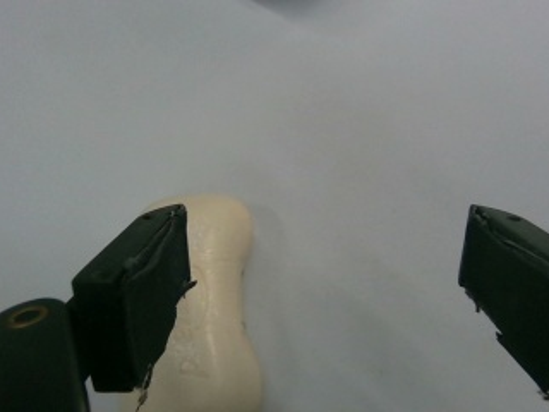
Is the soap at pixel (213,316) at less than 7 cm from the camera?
no
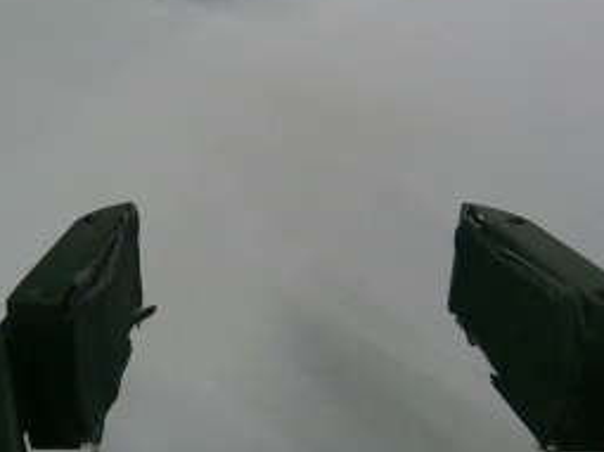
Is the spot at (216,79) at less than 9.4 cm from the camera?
no
